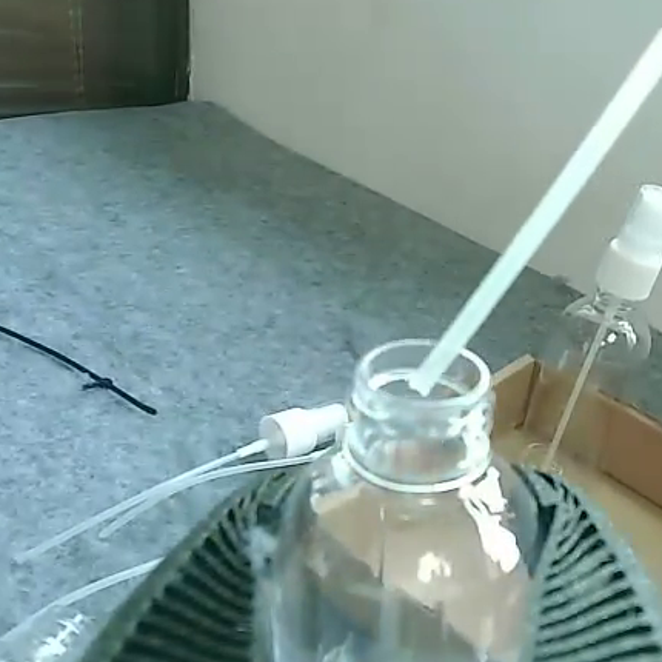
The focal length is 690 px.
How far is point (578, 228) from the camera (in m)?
0.496
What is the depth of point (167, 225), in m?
0.483
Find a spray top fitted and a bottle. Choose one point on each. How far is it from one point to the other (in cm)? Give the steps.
Spray top fitted: at (630, 264), depth ≈ 26.7 cm
Bottle: at (607, 324), depth ≈ 28.3 cm
Difference across the image ≈ 2.3 cm
Depth difference = 28.3 - 26.7 = 1.6 cm
Total distance = √(difference across the image² + depth difference²) = √(2.3² + 1.6²) = 2.8 cm
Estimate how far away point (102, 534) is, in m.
0.266
